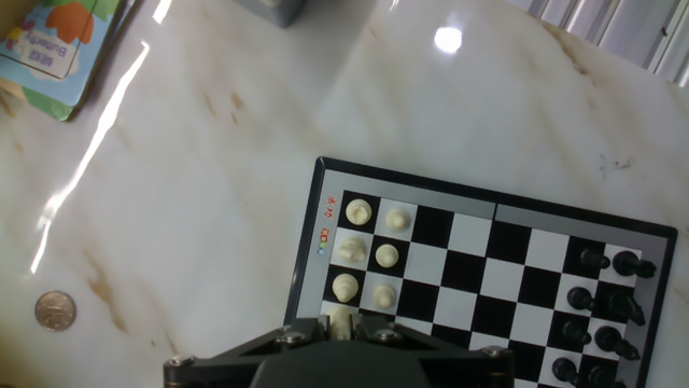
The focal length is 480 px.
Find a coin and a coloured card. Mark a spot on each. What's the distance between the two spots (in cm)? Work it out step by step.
Coin: pixel (54, 310), depth ≈ 30.4 cm
Coloured card: pixel (48, 43), depth ≈ 28.8 cm
Difference across the image ≈ 16.2 cm
Depth difference = 30.4 - 28.8 = 1.6 cm
Total distance = sqrt(difference across the image^2 + depth difference^2) = sqrt(16.2^2 + 1.6^2) = 16.3 cm
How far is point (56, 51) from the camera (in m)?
0.288
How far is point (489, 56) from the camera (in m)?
0.302
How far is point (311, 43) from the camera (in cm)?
30.1
